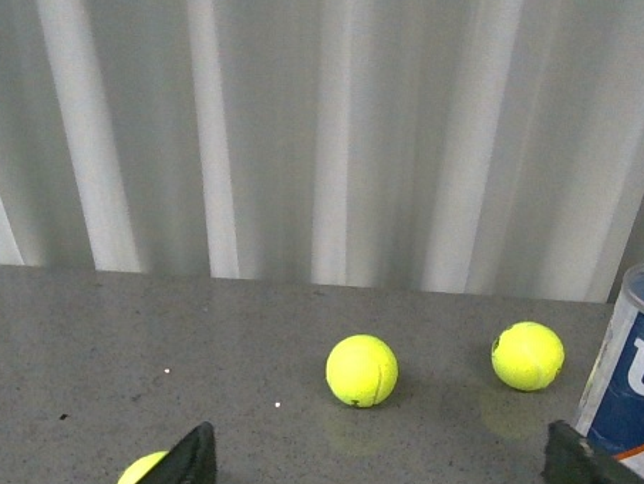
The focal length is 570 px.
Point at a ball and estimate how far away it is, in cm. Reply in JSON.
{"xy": [361, 365], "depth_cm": 50.7}
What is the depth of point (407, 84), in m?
0.624
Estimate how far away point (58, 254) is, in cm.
77.6
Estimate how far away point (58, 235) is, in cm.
76.0
